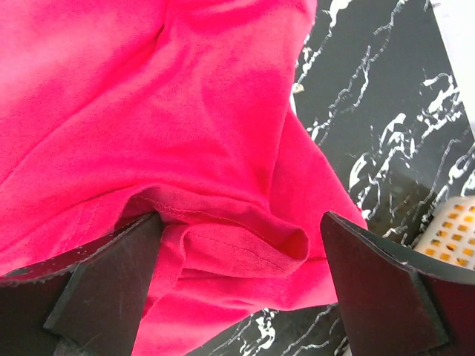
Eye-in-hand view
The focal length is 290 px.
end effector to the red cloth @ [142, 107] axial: 2.5 centimetres
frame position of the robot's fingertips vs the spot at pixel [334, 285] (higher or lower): Higher
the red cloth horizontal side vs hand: Left
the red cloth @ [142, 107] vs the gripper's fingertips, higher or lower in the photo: Higher
